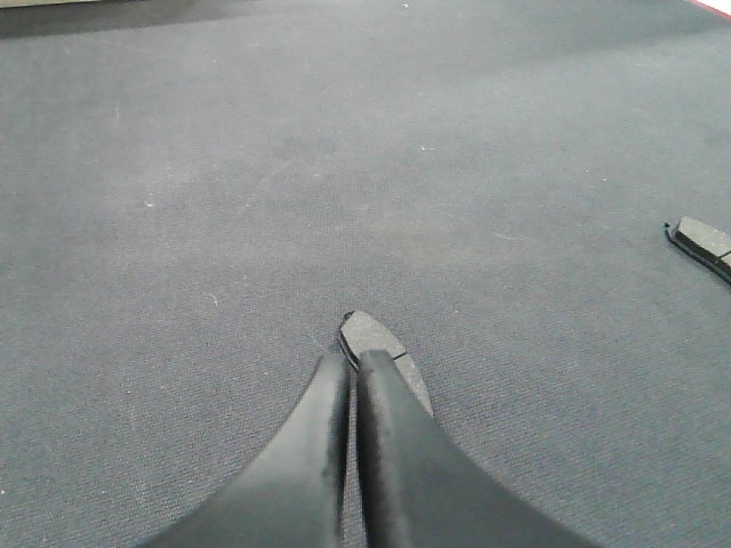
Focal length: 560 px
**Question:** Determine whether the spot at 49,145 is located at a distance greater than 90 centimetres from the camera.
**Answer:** No

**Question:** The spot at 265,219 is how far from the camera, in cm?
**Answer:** Around 49.9 centimetres.

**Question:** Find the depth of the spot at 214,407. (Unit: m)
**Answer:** The spot at 214,407 sits about 0.360 metres away.

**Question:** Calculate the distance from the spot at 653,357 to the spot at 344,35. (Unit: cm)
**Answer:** Roughly 60.7 centimetres.

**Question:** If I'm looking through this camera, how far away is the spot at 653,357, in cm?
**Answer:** 39.4 centimetres.

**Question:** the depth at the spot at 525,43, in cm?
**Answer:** The depth is 80.0 centimetres.

